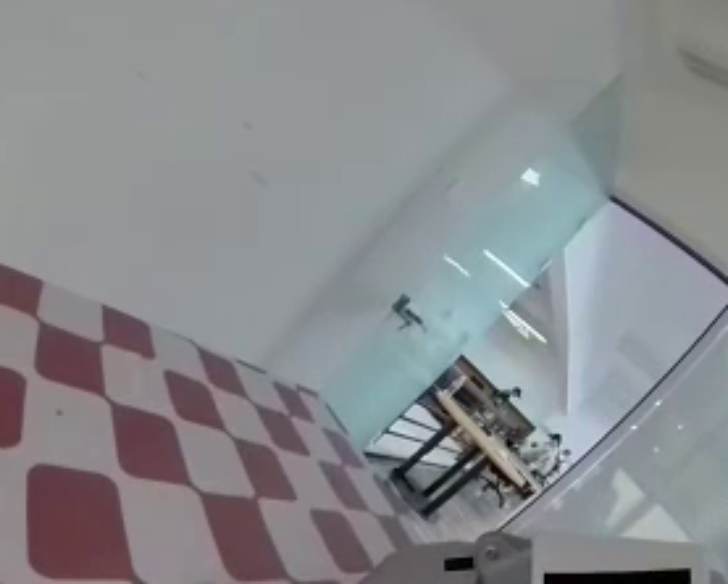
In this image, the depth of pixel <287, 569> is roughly 27 cm.
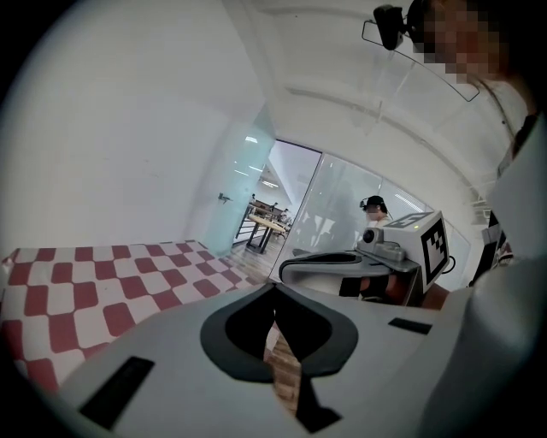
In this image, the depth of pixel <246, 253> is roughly 280 cm.
